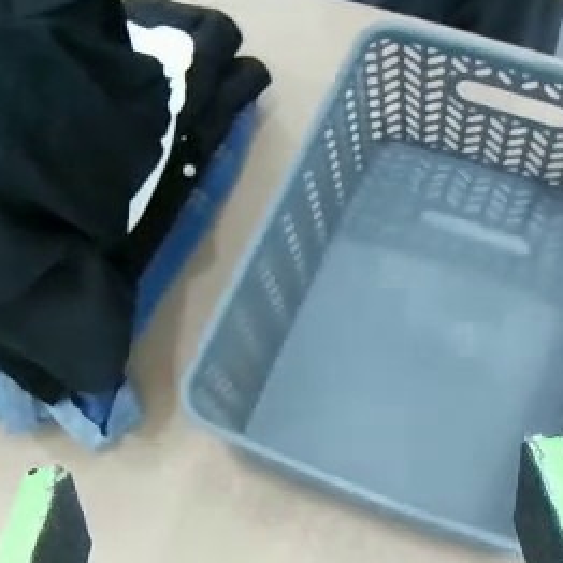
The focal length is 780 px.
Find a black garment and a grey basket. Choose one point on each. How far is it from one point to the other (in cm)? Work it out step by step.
Black garment: at (514, 11), depth ≈ 86.2 cm
Grey basket: at (428, 308), depth ≈ 55.9 cm
Offset across the image ≈ 35.8 cm
Depth offset = 86.2 - 55.9 = 30.3 cm
Total distance = sqrt(offset across the image^2 + depth offset^2) = sqrt(35.8^2 + 30.3^2) = 46.9 cm
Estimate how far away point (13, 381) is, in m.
0.495
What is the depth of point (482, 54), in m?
0.510
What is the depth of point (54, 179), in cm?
35.9
